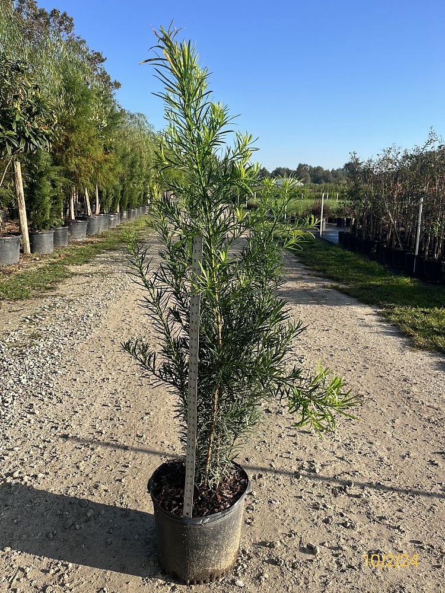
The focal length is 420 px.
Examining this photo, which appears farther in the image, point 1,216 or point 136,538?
point 1,216

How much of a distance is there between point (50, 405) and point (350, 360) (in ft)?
11.5

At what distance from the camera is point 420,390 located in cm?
448

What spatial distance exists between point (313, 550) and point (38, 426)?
8.12 feet

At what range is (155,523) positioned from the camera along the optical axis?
2234 mm

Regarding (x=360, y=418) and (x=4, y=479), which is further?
(x=360, y=418)

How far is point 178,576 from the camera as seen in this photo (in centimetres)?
221

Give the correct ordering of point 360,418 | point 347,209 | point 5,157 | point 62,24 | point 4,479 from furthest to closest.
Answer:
point 62,24 → point 347,209 → point 5,157 → point 360,418 → point 4,479

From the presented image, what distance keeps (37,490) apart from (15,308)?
461cm

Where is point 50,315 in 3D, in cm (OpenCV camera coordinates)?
(-270, 29, 660)

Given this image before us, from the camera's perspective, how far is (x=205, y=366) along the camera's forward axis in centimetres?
212

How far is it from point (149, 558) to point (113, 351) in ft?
10.5

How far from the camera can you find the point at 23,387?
431 cm

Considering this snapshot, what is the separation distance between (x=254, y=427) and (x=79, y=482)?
1498mm

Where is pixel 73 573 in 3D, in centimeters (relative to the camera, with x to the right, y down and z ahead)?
(-81, 150, 228)

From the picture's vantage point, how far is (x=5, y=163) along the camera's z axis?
990cm

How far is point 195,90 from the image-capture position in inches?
66.9

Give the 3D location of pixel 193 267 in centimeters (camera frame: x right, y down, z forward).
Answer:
(-13, -12, 182)

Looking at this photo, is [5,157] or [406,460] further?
[5,157]

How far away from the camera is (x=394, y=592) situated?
2197 mm

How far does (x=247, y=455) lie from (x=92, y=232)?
14134 millimetres

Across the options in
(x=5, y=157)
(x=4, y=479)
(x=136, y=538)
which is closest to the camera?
(x=136, y=538)

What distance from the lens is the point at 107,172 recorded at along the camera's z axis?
14.8 metres
